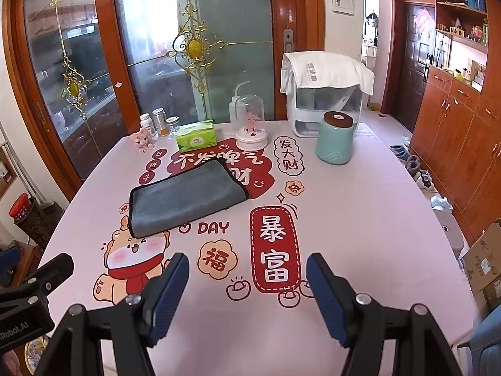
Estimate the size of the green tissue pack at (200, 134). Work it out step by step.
True span ≈ 13.2 cm
Edge pixels: (176, 140), (215, 131)
Span in pixels = √((215 - 176)² + (140 - 131)²) = 40 px
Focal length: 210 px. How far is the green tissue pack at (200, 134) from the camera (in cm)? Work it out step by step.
Distance = focal length × true span / span in pixels = 210 × 13.2 / 40 = 69.3 cm
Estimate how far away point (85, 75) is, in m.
0.678
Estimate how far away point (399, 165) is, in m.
0.591
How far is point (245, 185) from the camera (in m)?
0.566
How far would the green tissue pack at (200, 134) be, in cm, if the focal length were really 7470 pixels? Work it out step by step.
Distance = focal length × true span / span in pixels = 7470 × 13.2 / 40 = 2465.1 cm
